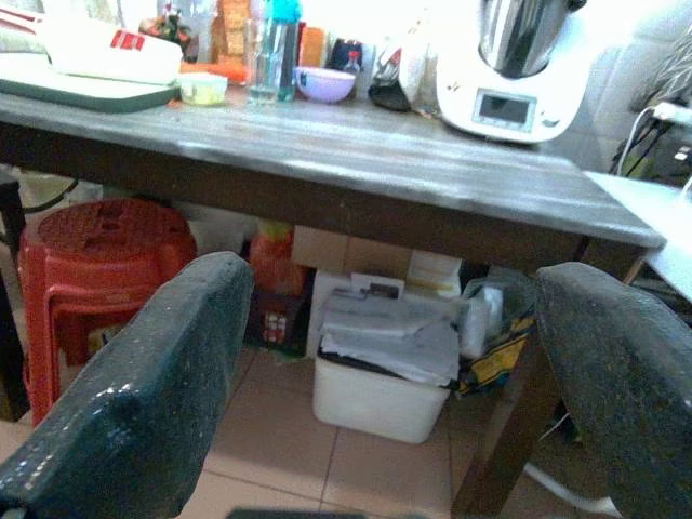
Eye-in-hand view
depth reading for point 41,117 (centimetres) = 55.1
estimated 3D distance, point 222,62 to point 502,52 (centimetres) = 64.4
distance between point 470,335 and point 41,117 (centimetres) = 93.5
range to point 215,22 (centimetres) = 103.8
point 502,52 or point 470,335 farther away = point 470,335
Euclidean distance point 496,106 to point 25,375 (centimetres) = 112.3
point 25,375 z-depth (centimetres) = 93.1
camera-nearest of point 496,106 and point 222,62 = point 496,106
